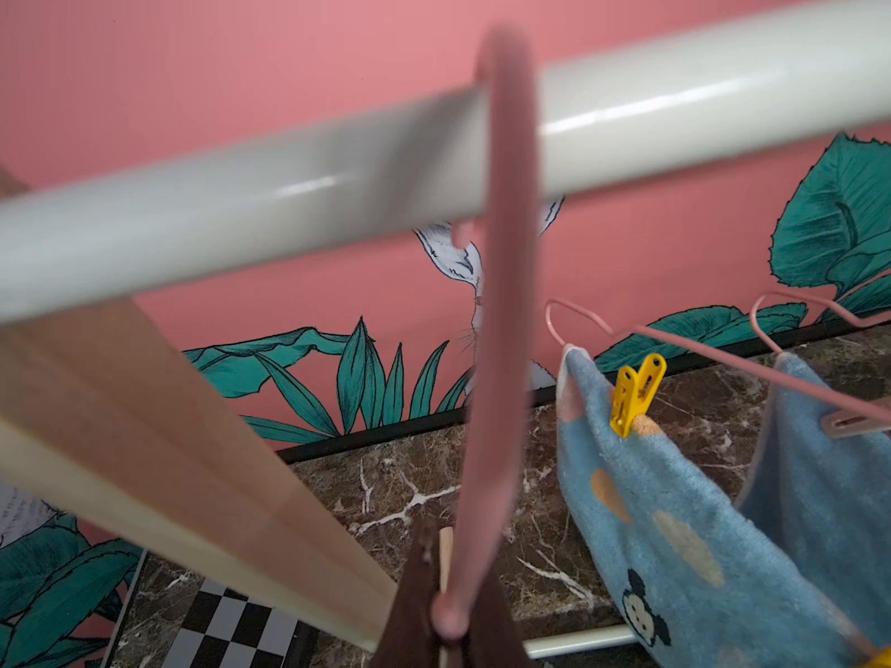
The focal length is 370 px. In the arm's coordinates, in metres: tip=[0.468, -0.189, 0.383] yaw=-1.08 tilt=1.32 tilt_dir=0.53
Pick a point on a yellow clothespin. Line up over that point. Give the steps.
Yellow clothespin: at (637, 383)
Where the gripper would land: below the image
Error right in the image: about 0.103 m
Error up in the image: about 0.104 m
Image right, in the arm's axes = (cos(yaw), sin(yaw)) = (cos(-1.08), sin(-1.08)) = (0.471, -0.882)
Image up, in the arm's axes = (-sin(yaw), cos(yaw)) = (0.882, 0.471)
Move = error right * image right + error up * image up = 0.103 * (0.471, -0.882) + 0.104 * (0.882, 0.471) = (0.140, -0.042) m
Target = tip + move = (0.468, -0.189) + (0.140, -0.042) = (0.608, -0.231) m
Length of the move = sqrt(0.140^2 + (-0.042)^2) = 0.146 m
Lined up to begin with (within 0.02 m)? 0.146 >= 0.02, so no
